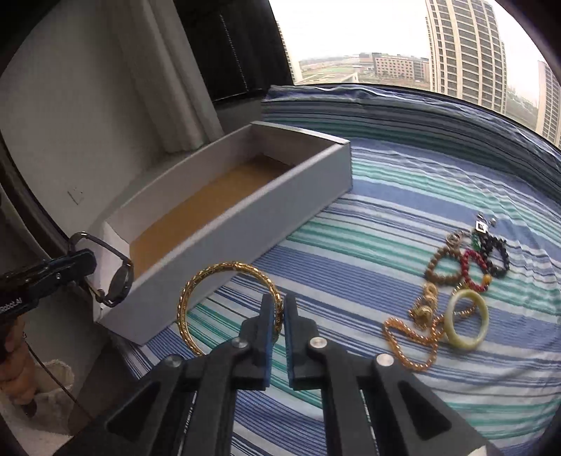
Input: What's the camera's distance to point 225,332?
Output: About 10.6 in
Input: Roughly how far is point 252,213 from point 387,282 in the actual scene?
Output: About 8.0 in
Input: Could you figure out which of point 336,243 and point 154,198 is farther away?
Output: Point 154,198
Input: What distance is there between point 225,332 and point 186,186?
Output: About 15.1 in
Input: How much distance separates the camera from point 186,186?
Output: About 19.6 in
